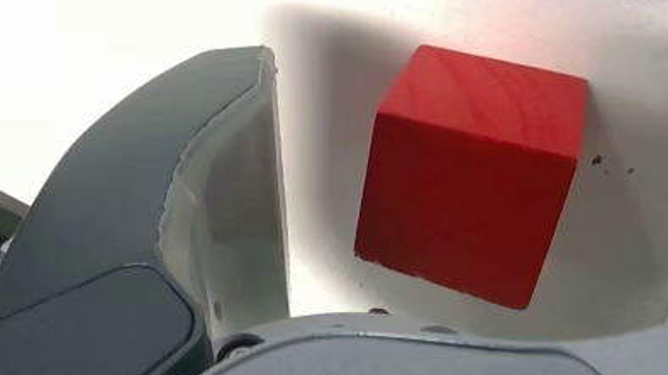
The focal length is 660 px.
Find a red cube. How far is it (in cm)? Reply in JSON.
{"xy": [472, 173], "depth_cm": 13.4}
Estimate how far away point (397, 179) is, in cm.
14.2
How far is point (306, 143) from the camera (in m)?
0.196
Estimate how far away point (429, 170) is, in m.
0.138
